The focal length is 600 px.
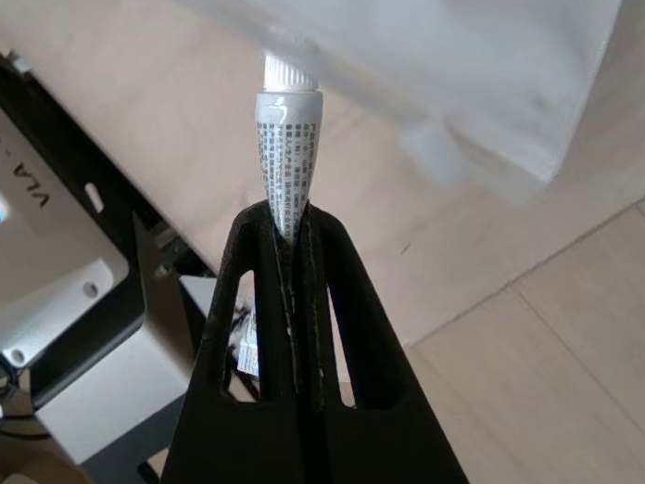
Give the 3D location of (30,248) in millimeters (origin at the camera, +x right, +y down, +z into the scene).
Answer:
(-174, 4, 333)

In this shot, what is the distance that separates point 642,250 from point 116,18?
90.5cm

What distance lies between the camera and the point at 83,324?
0.404 meters

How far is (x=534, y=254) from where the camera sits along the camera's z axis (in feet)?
0.600

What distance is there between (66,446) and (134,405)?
0.084 m

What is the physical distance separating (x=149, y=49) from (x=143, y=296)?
8.95 inches

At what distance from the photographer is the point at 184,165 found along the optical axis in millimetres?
206

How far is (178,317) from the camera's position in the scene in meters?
0.399

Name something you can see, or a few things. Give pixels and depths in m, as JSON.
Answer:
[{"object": "printed bag", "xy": [425, 9], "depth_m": 0.162}]

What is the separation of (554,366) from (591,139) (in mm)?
945

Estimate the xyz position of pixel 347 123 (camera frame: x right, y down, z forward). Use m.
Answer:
(0.007, -0.036, 0.185)

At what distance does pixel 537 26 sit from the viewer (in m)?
0.161

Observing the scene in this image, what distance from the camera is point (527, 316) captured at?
1016mm

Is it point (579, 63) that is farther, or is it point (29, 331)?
point (29, 331)

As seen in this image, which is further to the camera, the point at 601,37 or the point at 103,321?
the point at 103,321

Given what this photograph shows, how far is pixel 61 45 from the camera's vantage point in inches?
8.01

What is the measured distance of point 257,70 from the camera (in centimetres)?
18.7
